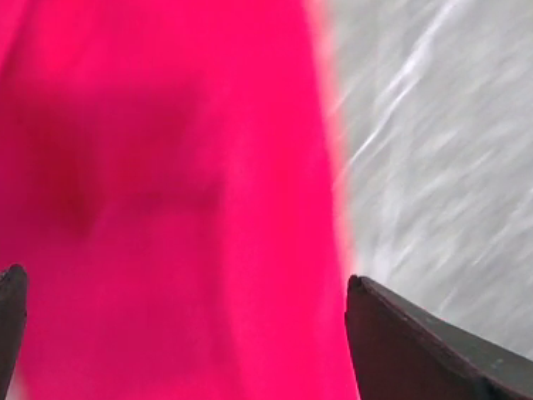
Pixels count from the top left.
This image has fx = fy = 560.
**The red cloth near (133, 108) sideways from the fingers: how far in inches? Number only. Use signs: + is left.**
1.1

